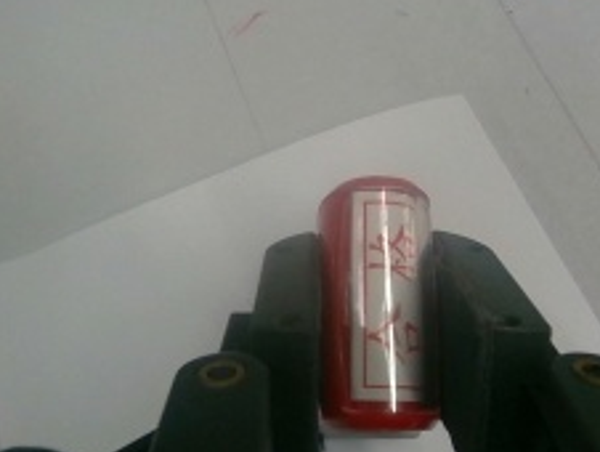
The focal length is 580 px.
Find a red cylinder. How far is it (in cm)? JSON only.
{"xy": [380, 394], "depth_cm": 8.6}
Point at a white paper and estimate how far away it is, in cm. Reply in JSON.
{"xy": [99, 309], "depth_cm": 15.0}
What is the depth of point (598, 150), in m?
0.173
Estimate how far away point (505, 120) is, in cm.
17.5
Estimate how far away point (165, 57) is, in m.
0.179
